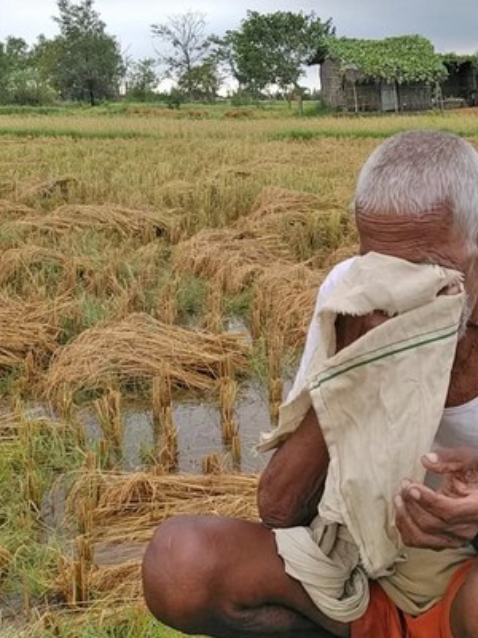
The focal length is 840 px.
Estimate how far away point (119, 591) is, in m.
2.32
